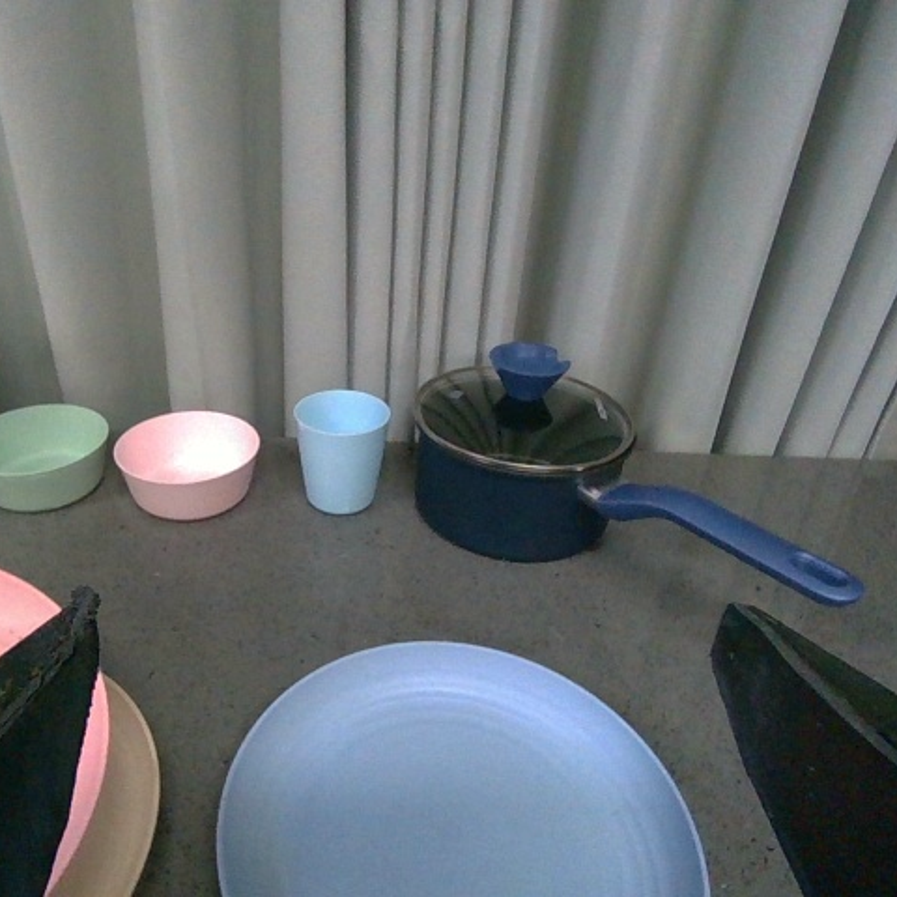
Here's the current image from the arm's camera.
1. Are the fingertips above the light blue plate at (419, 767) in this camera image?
Yes
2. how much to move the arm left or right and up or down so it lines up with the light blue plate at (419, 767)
Right 34 mm and down 267 mm
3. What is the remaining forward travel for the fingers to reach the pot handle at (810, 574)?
Approx. 244 mm
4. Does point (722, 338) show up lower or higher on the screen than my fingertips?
Higher
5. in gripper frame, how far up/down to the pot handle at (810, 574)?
Down 189 mm
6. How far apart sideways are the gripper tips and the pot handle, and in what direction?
Right 250 mm
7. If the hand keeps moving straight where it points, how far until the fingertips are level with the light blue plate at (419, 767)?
Approx. 181 mm
